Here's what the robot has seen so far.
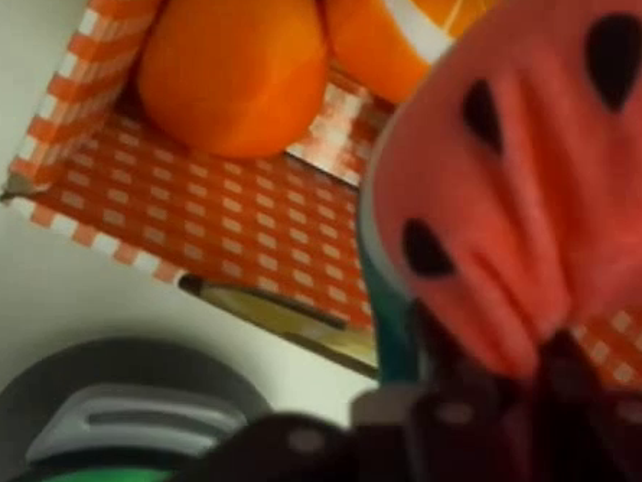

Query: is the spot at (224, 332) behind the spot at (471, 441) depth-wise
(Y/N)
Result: Y
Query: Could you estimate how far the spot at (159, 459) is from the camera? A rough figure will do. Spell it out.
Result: Two hundred seventy-nine millimetres
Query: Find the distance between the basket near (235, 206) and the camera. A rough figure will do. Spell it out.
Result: Two hundred eighty-three millimetres
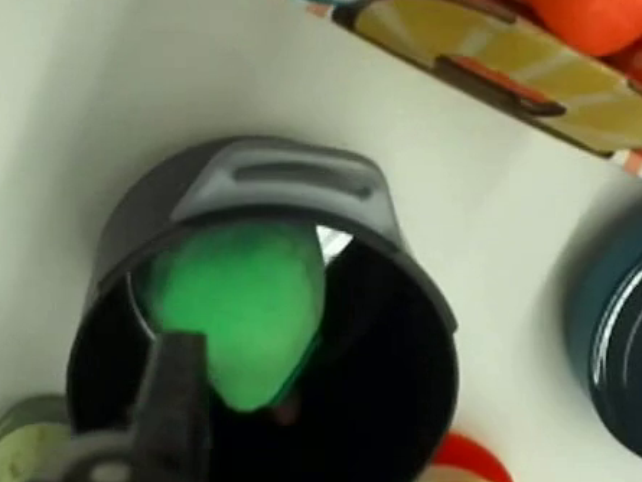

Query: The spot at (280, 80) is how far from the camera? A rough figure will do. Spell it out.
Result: Three hundred fifty-seven millimetres
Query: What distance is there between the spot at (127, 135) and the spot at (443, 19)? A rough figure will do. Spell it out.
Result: One hundred forty-four millimetres
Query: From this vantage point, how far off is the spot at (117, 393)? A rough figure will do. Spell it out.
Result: Three hundred eighteen millimetres
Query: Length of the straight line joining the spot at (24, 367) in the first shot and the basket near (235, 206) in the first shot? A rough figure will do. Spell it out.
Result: One hundred twenty millimetres
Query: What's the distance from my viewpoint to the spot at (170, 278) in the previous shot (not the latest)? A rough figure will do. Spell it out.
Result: Two hundred forty-six millimetres
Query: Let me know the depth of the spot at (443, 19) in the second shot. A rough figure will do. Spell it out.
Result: Two hundred forty-eight millimetres
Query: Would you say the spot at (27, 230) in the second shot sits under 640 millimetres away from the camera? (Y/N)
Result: Y
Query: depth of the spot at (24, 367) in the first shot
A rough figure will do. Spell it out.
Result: Three hundred fifty-eight millimetres
